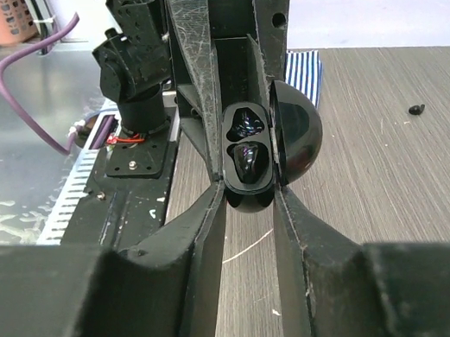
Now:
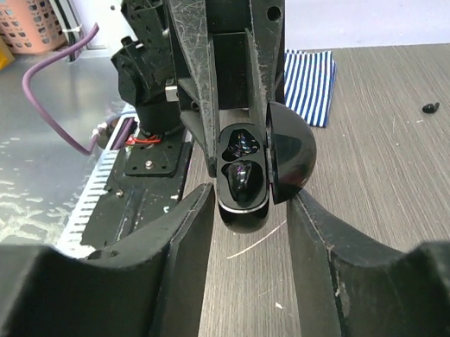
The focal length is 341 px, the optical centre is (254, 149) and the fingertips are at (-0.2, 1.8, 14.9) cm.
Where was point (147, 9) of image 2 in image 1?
[137, 4]
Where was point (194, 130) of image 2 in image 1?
[194, 139]
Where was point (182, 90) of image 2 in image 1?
[182, 96]
